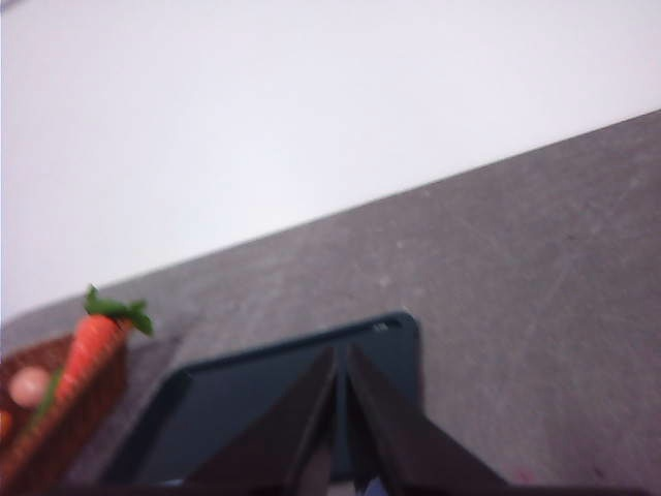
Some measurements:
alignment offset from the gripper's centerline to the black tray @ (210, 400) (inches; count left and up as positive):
5, -8
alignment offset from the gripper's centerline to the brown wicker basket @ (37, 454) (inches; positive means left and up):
10, -9
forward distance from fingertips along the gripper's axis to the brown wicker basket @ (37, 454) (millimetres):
185
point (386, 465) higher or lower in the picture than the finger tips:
lower
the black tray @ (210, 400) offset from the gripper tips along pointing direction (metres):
0.24
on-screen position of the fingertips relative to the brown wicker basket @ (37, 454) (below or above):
above
